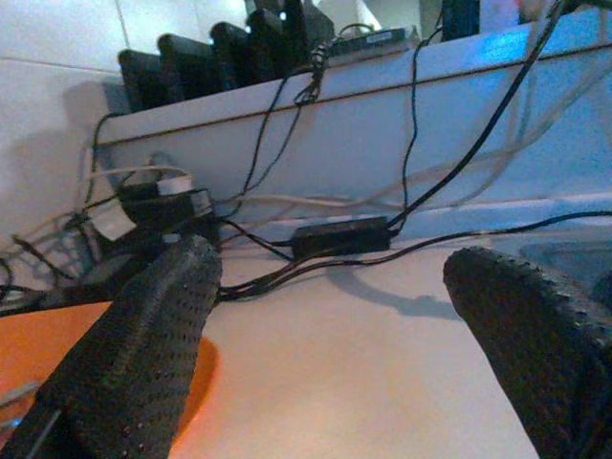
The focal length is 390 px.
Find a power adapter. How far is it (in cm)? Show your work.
Pixel: (368, 234)
Edges: (289, 244), (390, 232)
Span in the image = sqrt((390 - 289)^2 + (244 - 232)^2) = 102 px
Physical span: about 13.2 cm
Distance from the camera = focal length * physical span / span in the image = 390 * 13.2 / 102 = 50.5 cm
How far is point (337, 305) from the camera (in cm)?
37.7
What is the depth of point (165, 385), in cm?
7.1
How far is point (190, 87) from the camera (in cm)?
62.0
